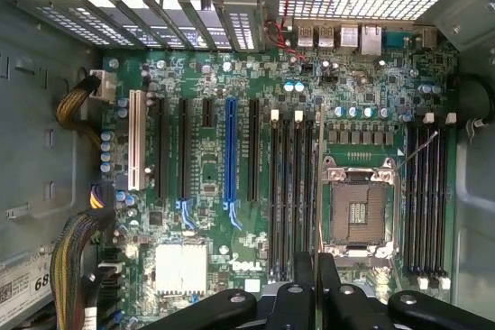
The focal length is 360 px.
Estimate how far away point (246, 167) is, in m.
0.322
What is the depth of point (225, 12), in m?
0.223
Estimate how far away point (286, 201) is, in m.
0.321
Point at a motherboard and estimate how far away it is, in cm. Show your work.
Pixel: (245, 160)
Opposite edges: (112, 192), (453, 185)
Size in pixels = sqrt((453 - 112)^2 + (192 - 185)^2) = 341 px
Actual size ≈ 31.1 cm
Depth = focal length * actual size / size in pixels = 360 * 31.1 / 341 = 32.8 cm
